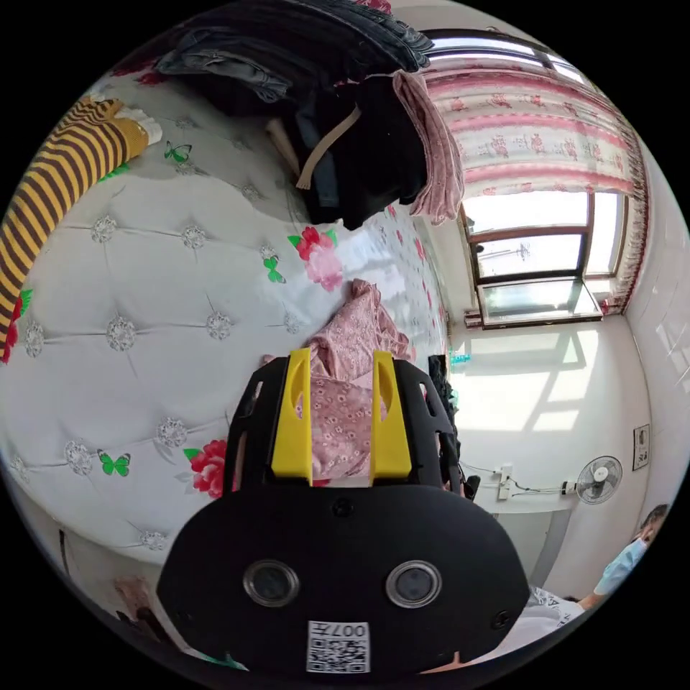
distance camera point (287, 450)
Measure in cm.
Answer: The depth is 6.6 cm.
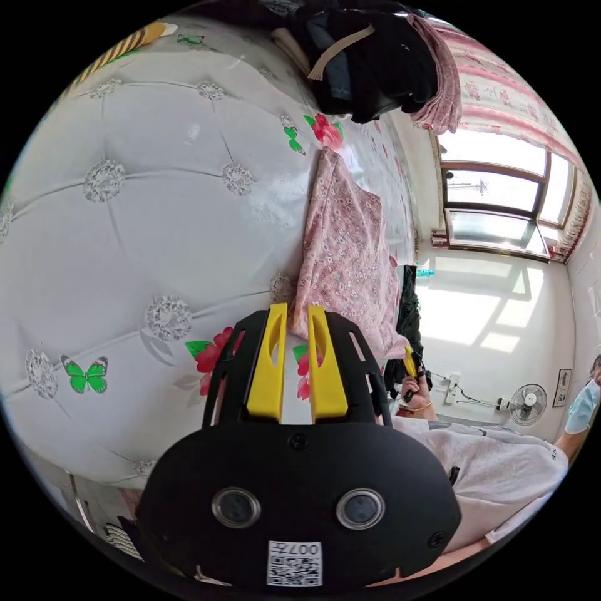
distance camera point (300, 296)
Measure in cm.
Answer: The depth is 19.4 cm.
